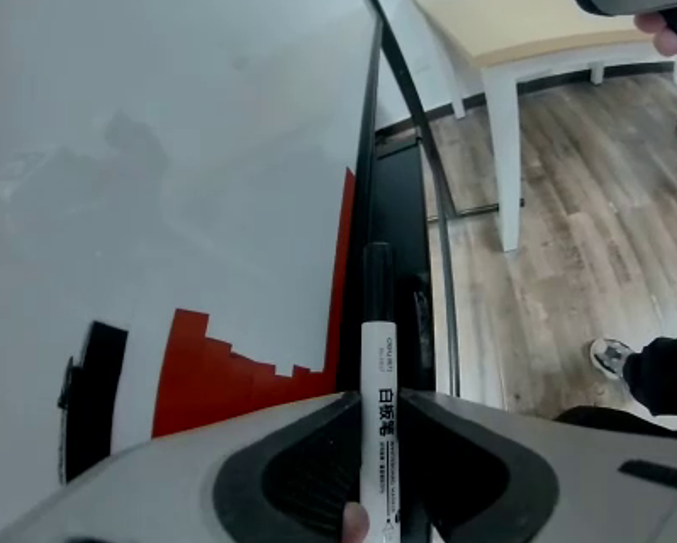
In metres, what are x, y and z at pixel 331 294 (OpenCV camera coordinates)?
(-0.004, 0.012, 0.132)

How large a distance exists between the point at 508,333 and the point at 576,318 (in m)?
0.25

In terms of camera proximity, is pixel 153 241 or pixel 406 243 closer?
pixel 153 241

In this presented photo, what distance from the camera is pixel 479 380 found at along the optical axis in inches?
29.93

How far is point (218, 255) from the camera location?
0.07m

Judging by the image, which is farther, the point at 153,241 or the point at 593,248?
the point at 593,248

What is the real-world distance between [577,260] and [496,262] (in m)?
0.31

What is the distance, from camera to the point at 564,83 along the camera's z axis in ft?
3.09

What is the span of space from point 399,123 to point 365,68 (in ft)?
4.71

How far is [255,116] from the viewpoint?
9.3 centimetres

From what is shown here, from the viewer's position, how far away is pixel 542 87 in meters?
1.01

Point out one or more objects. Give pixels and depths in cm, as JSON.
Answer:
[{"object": "whiteboard marker", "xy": [380, 426], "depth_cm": 10.7}, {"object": "black ledge", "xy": [402, 195], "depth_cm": 16.7}]

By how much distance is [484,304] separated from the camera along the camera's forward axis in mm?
846

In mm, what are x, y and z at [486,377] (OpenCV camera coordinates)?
(494, 368, 752)

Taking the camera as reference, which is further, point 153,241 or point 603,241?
point 603,241

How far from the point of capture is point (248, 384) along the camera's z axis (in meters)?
0.08

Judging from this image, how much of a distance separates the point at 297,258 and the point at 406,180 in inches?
4.28

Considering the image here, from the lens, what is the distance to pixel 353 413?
10.3 centimetres
